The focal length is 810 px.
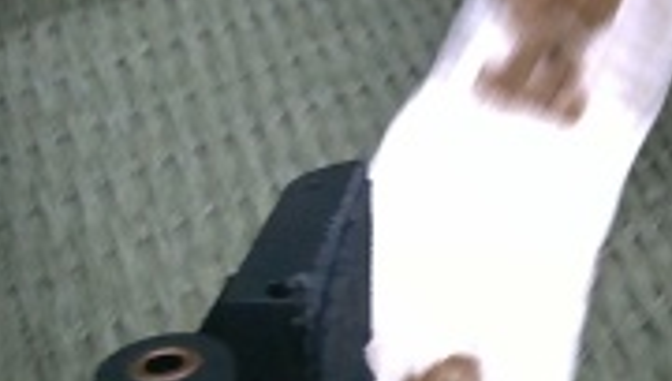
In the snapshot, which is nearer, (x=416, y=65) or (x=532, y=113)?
(x=532, y=113)

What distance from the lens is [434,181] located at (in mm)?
253

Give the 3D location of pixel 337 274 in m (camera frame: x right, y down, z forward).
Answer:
(0.001, 0.009, 0.085)

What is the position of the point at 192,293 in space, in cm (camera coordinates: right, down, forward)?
(-4.3, 3.1, 25.8)

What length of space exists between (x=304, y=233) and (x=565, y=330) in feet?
0.541

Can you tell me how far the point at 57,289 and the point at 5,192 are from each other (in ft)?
0.141

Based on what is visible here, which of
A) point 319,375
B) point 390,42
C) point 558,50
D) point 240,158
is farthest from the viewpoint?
point 390,42

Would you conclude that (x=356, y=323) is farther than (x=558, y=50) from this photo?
No

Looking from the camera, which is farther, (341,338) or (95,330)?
(95,330)

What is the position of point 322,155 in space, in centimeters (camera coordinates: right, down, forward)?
(-0.3, -1.2, 28.2)

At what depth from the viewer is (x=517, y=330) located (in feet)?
0.761

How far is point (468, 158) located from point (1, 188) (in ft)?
0.503

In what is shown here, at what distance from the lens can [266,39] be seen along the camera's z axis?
1.029 ft

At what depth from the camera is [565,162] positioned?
0.247 meters

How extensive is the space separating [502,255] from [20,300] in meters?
0.146

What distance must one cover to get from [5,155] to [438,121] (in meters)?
0.148

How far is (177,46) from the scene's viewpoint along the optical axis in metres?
0.314

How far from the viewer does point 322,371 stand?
7.8 centimetres

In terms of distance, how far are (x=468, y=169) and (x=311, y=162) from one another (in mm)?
58

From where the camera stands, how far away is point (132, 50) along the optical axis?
1.033ft

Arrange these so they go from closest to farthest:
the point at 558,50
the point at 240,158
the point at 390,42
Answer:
the point at 558,50 < the point at 240,158 < the point at 390,42

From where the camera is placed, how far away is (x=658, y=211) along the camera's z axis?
26.2 cm

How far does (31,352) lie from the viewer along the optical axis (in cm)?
24.9
